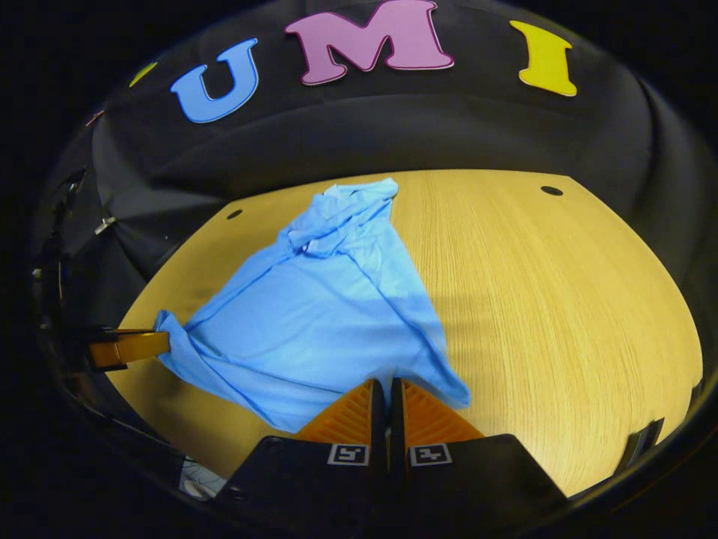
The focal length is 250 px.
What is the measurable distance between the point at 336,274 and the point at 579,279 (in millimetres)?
299

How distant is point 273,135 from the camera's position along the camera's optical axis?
501 millimetres

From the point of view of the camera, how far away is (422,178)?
1.607 ft

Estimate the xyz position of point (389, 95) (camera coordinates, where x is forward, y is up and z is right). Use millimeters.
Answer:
(391, 432, 51)

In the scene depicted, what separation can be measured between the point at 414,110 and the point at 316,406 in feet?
1.98

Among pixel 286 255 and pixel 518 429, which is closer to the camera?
pixel 518 429

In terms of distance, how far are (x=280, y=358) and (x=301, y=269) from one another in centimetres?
14.3

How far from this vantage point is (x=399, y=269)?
0.28 m

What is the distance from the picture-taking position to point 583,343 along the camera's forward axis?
0.14m

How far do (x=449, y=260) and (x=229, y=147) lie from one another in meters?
0.66

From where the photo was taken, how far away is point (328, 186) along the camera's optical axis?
0.58 meters

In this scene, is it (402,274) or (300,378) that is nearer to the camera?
(300,378)

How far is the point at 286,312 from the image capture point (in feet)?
0.85

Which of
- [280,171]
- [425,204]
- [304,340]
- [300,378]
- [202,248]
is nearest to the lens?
[300,378]

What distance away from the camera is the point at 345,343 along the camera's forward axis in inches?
8.39

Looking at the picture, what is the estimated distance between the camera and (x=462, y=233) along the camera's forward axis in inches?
12.00

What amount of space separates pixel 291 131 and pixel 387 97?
9.84 inches

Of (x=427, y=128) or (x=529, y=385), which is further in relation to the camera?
(x=427, y=128)

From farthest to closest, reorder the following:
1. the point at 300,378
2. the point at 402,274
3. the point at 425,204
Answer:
the point at 425,204 → the point at 402,274 → the point at 300,378

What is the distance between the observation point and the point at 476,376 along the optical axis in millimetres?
159

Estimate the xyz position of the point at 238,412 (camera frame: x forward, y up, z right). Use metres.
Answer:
(0.167, -0.149, -0.119)

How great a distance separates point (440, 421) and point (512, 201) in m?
0.42

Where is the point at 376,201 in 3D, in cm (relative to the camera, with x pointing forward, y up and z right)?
(39.9, 13.4, 2.8)
